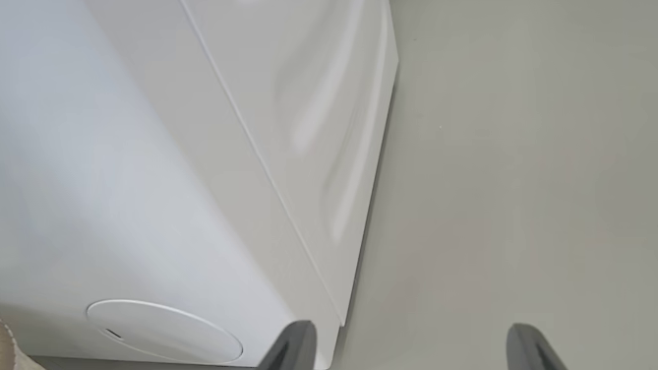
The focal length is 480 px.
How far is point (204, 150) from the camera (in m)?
0.197
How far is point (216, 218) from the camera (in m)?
0.212
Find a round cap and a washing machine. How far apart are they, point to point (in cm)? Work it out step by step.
Round cap: at (162, 333), depth ≈ 32.8 cm
Washing machine: at (61, 100), depth ≈ 16.1 cm
Difference across the image ≈ 11.6 cm
Depth difference = 32.8 - 16.1 = 16.7 cm
Distance = √(difference across the image² + depth difference²) = √(11.6² + 16.7²) = 20.3 cm
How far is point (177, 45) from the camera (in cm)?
17.7
